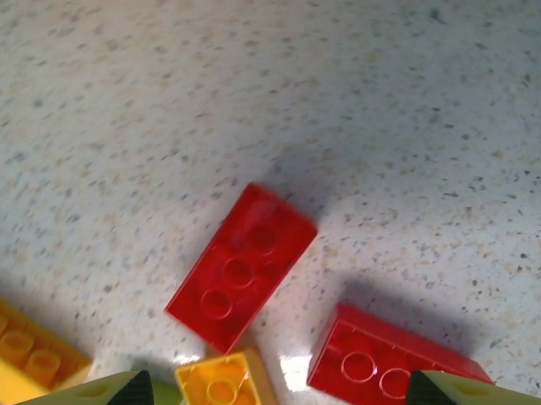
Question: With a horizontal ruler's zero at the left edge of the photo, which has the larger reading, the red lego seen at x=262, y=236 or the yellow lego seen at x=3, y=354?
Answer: the red lego

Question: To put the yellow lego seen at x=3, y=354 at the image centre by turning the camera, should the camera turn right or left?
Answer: left

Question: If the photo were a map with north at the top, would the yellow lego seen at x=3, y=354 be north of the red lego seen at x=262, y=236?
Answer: no

